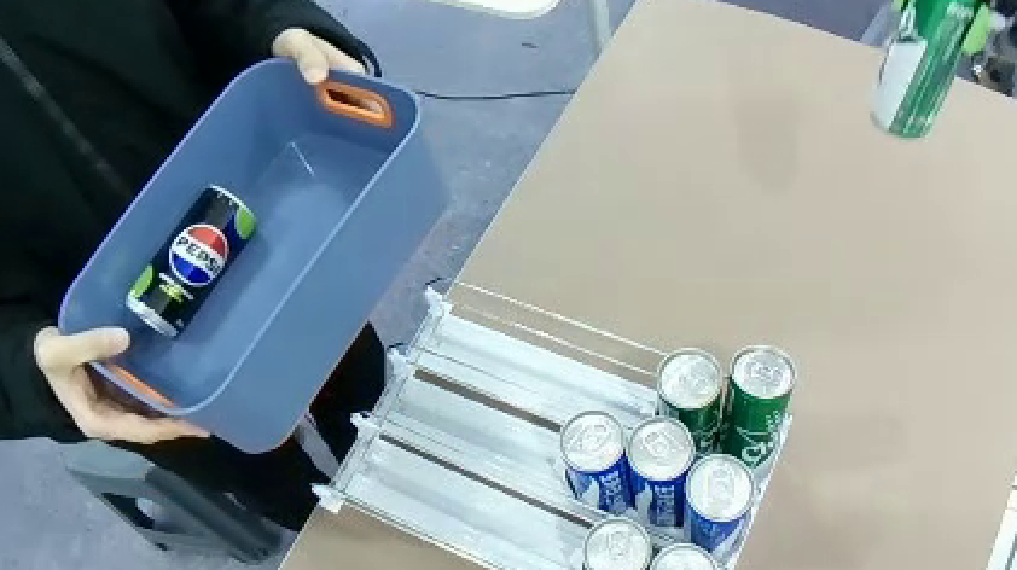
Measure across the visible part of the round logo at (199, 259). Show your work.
Actual size ≈ 4.8 cm
Edge pixels: (199, 225), (199, 286)
Size in the image = 286 - 225 = 61 px
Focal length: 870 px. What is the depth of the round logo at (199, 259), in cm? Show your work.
Distance from the camera = focal length × actual size / size in the image = 870 × 4.8 / 61 = 68.5 cm
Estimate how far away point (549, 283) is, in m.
0.886
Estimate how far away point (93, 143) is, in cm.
63.3
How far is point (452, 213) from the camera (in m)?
2.090
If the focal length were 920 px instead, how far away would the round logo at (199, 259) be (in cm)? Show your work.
Distance from the camera = focal length × actual size / size in the image = 920 × 4.8 / 61 = 72.4 cm
